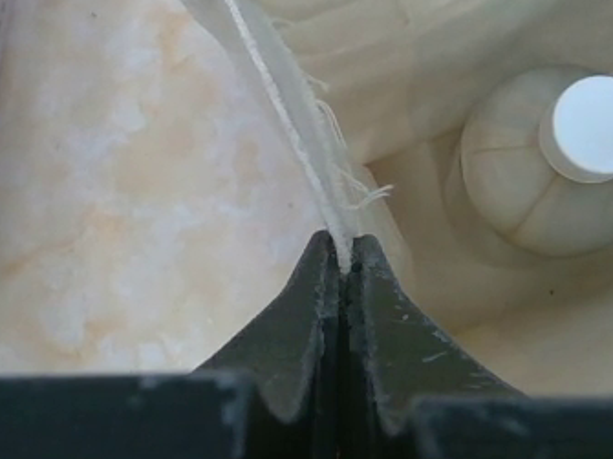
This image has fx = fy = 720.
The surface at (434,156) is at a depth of 34.8 centimetres.
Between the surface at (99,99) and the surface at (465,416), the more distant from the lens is the surface at (99,99).
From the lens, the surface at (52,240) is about 40.0 centimetres away.
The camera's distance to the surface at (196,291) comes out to 38.7 centimetres.
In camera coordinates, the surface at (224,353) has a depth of 9.1 centimetres.
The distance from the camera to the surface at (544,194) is 23.7 centimetres.
